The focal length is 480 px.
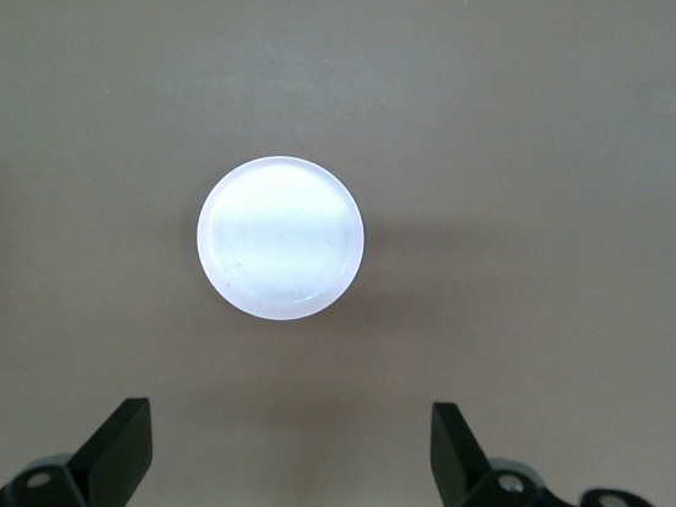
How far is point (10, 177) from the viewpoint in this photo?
0.523 m

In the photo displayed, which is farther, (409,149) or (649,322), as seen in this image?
(649,322)

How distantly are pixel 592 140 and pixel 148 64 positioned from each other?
501 mm

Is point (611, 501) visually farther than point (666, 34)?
No

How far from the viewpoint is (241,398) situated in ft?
1.929

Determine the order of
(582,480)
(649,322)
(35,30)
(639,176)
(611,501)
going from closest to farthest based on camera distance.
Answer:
1. (611,501)
2. (35,30)
3. (639,176)
4. (649,322)
5. (582,480)

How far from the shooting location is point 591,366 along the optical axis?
59.8 centimetres

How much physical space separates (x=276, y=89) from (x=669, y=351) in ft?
1.867

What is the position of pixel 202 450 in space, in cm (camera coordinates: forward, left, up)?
(60.0, 17.0, -24.7)

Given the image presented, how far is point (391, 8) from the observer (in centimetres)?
50.4

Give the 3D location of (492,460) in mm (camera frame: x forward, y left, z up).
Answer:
(612, -194, -261)

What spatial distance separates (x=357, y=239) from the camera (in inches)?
21.14

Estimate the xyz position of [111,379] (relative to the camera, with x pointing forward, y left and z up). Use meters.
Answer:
(0.576, 0.275, -0.152)

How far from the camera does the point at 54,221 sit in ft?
1.756

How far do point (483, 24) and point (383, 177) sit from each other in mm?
196

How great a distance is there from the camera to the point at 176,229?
1.781 ft

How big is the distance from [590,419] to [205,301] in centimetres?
50.0

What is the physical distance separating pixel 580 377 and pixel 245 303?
1.381ft

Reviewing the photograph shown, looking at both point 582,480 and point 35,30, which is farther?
point 582,480

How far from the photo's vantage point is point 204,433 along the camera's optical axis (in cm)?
59.5

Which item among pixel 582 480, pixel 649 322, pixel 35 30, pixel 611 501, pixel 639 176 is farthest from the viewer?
pixel 582 480

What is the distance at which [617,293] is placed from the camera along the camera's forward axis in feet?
1.905

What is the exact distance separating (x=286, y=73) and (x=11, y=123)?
308 mm
